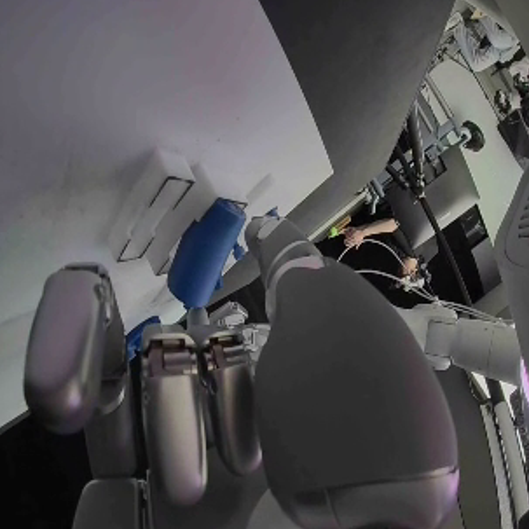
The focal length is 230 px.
object width the thick blue cylinder near (201, 257) - 28 mm.
